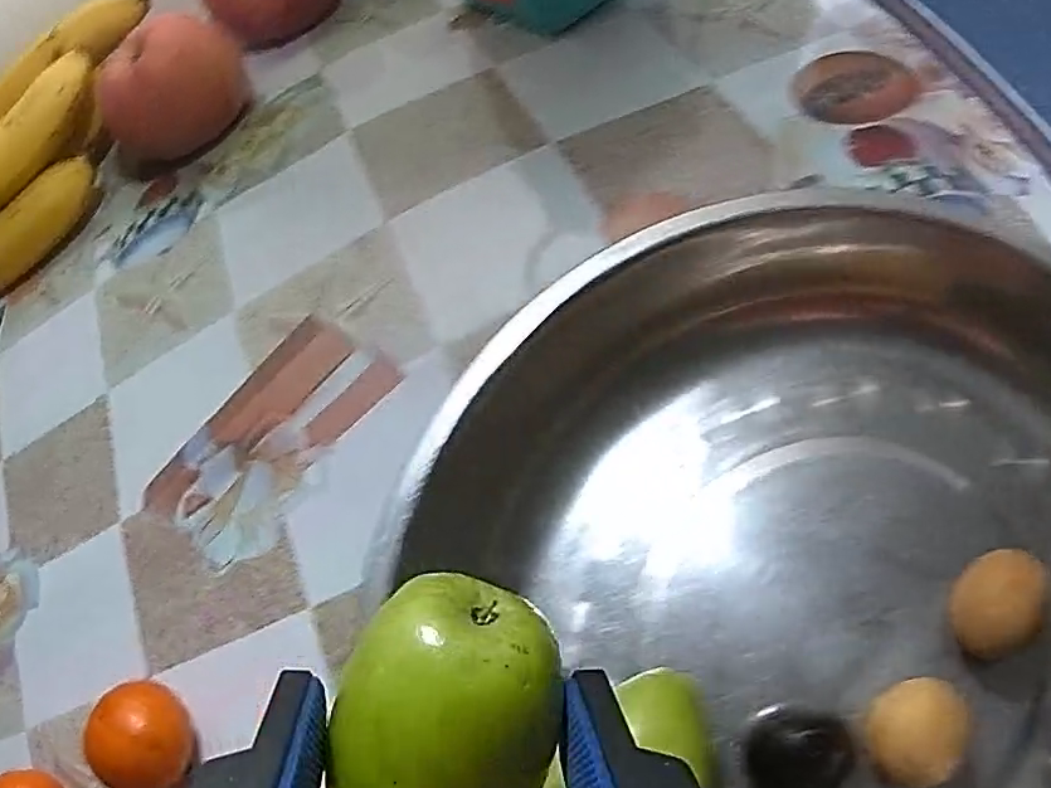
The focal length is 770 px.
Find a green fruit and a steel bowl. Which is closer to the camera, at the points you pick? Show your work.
Green fruit: at (448, 710), depth ≈ 10.3 cm
Steel bowl: at (741, 450), depth ≈ 20.0 cm
Depths: 10.3 < 20.0
Closer to the camera: green fruit
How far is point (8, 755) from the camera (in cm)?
25.9
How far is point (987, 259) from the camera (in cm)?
16.1
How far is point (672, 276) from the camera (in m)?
0.20
